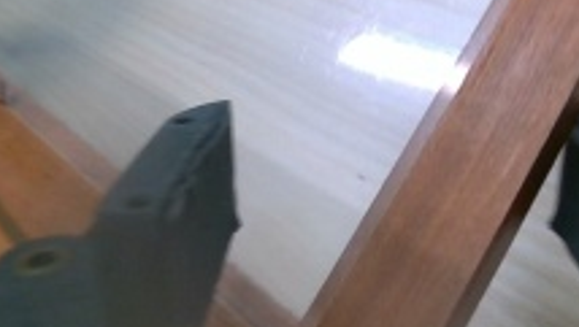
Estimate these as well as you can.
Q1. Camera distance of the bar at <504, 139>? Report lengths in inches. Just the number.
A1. 3.1

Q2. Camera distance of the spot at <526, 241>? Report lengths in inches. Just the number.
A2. 5.5

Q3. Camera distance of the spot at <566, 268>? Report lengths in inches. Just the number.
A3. 5.3

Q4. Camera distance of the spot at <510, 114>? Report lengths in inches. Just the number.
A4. 3.2

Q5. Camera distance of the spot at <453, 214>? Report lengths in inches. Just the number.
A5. 3.1

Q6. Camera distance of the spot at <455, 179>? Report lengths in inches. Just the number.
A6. 3.2

